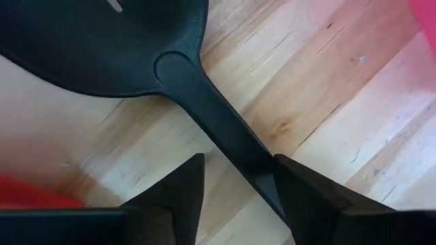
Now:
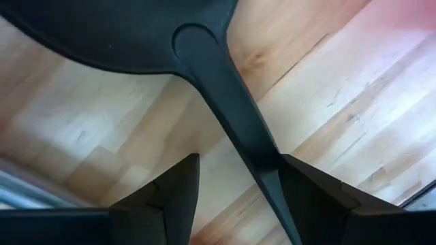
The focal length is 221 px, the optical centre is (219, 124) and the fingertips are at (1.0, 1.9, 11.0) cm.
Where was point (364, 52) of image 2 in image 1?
[376, 114]
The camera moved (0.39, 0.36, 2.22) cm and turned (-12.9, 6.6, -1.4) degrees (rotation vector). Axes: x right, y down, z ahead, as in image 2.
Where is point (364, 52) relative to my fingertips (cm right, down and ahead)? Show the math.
In image 1: (376, 114)
Lens distortion: small
Without the rotation = (376, 114) rotated by (12.9, -6.6, 1.4) degrees = (346, 69)
Parallax in x = 346 - 364 = -18 px
Pixels from centre = 346 - 219 = 127 px
Depth = (focal length × move right - pixels from centre × move ahead) / parallax = (221 × 0.39 - 127 × 2.22) / (-18) = (86.19 - 281.94) / (-18) = -195.75 / (-18) = 10.9 cm
Right of the camera = (x - centre x) × depth / focal length = (364 - 219) × 10.9 / 221 = 7.2 cm
Down from the camera = (y - centre y) × depth / focal length = (52 - 124) × 10.9 / 221 = -3.6 cm
Offset = (right, down, depth) - fingertips = (7.2, -3.6, 10.9) - (1.0, 1.9, 11.0) = (6.2, -5.5, -0.1) cm
Is that point where the fingertips would close? no
